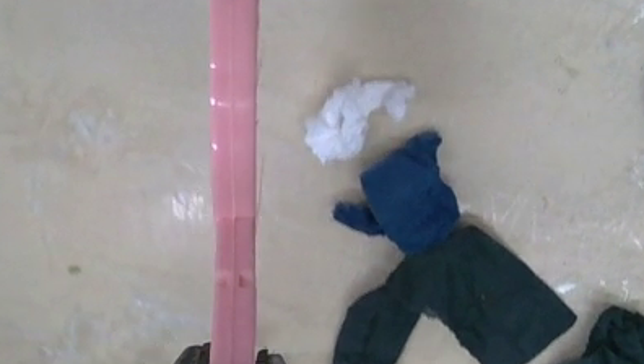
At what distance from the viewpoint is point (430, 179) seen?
1.081 ft

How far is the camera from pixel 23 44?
36.6cm

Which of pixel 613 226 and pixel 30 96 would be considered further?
pixel 30 96

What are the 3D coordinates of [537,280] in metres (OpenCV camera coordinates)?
(0.106, 0.049, 0.349)

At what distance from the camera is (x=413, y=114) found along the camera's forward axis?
342mm

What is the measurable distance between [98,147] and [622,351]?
284mm

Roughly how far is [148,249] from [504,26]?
0.705 feet

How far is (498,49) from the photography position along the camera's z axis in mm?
329

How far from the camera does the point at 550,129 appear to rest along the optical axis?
333 mm

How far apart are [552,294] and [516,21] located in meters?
0.132

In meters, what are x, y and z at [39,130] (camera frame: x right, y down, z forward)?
(-0.155, -0.028, 0.376)

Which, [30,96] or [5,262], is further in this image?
[5,262]

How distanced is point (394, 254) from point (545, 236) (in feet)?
0.241

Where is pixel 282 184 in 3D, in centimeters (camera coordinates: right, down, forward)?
(-2.1, 0.2, 36.1)

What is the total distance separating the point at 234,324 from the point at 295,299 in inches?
9.47

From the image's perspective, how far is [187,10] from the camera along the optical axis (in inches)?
13.67

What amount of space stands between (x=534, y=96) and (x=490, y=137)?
2.6cm

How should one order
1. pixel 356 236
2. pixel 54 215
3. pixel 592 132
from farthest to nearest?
pixel 54 215, pixel 356 236, pixel 592 132

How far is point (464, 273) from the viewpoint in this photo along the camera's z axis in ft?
1.123

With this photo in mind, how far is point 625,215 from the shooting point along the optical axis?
1.105 ft

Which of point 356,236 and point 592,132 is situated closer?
point 592,132

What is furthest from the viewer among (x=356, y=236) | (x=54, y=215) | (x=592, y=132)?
(x=54, y=215)

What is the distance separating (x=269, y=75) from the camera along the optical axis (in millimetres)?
349
